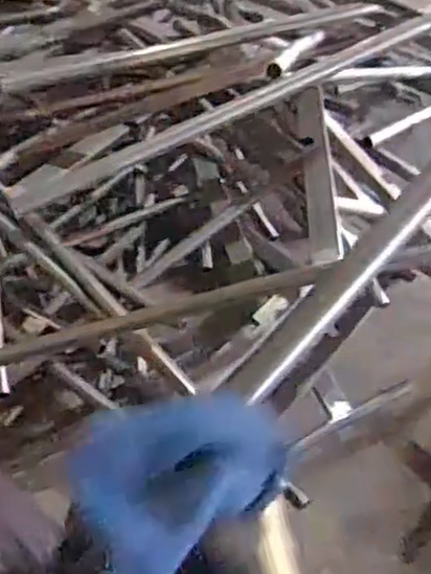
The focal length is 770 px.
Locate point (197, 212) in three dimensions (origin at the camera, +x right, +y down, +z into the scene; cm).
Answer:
(-3.0, -12.1, 125.1)

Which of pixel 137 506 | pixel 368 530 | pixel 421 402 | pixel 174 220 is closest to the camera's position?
pixel 137 506

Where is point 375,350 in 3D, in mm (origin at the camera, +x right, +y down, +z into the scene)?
(241, 96, 1163)

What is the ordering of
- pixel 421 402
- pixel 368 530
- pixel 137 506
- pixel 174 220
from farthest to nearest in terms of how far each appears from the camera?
pixel 174 220, pixel 421 402, pixel 368 530, pixel 137 506

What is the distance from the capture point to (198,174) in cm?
121.0

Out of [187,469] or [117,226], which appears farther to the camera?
[117,226]

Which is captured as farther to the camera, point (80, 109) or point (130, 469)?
point (80, 109)

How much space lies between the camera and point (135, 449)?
1.117 feet

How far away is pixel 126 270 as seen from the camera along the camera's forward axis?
1.14m

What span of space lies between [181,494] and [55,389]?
74.5 cm

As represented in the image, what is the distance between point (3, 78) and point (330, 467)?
0.71m

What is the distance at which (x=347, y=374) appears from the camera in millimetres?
1185

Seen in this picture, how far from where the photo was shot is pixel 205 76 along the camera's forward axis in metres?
1.08

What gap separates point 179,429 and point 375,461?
2.307ft

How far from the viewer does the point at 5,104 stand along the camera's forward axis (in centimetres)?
113.0

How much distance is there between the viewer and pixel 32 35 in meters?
1.18

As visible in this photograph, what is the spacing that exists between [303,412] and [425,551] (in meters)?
0.23

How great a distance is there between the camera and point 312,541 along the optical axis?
96.2cm

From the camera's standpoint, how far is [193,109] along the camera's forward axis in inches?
43.64

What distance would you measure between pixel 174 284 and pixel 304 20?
43.7cm

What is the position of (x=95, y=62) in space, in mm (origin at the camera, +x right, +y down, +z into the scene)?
(-178, -334, 1138)

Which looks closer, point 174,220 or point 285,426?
point 285,426

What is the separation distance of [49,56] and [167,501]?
93.1cm
